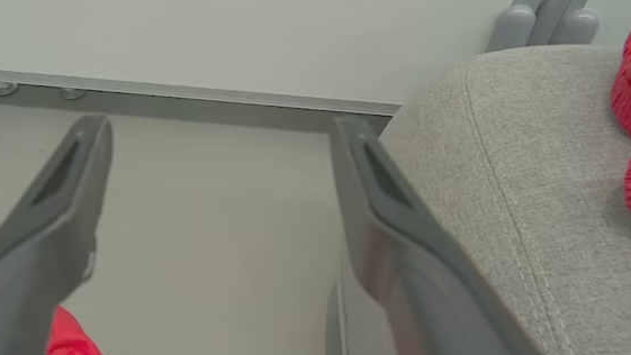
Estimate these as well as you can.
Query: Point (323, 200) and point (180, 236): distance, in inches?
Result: ~7.4 in.
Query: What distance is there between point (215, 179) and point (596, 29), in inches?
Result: ~19.0 in.
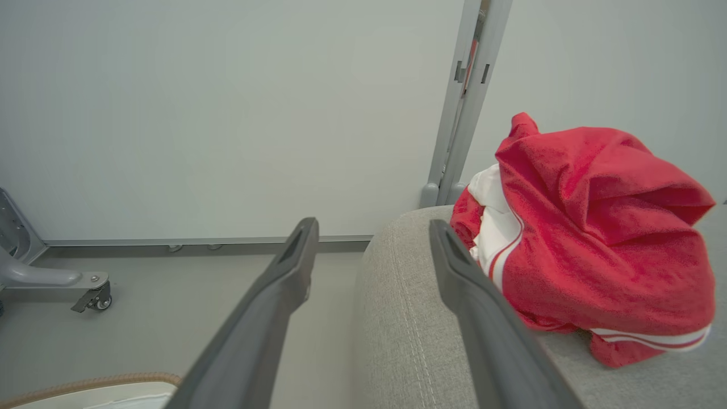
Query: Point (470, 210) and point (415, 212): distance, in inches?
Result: ~5.4 in.
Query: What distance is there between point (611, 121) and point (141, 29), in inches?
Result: ~37.8 in.
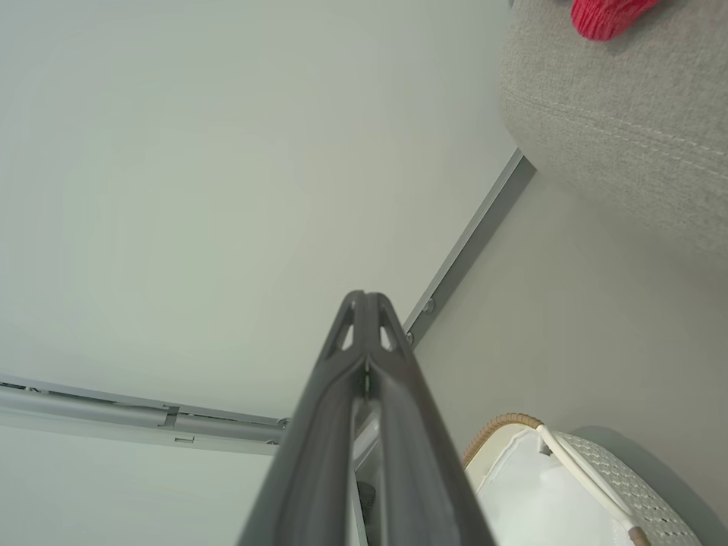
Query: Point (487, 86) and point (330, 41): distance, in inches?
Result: ~10.2 in.
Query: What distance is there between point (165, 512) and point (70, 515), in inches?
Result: ~5.6 in.
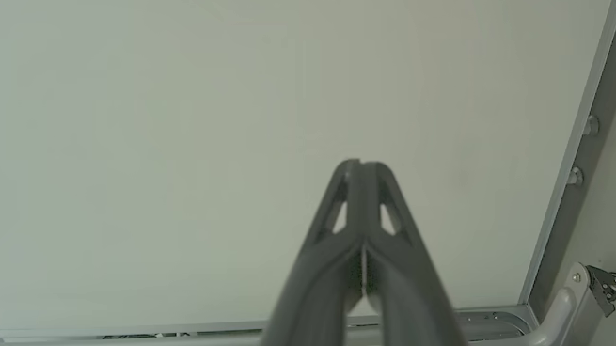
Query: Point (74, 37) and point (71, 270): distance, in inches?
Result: ~17.0 in.
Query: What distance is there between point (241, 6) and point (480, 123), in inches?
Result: ~15.6 in.
